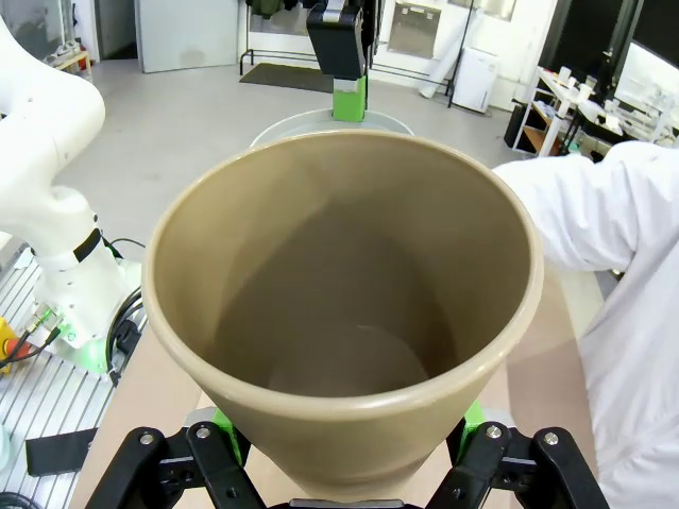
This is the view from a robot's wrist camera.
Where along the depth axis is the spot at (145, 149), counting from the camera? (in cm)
233 cm
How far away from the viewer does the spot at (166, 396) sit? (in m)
0.38 m
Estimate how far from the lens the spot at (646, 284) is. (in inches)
14 in
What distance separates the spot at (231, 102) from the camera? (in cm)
293 cm
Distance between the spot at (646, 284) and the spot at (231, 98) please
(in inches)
127 in
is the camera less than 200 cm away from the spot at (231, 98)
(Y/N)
N
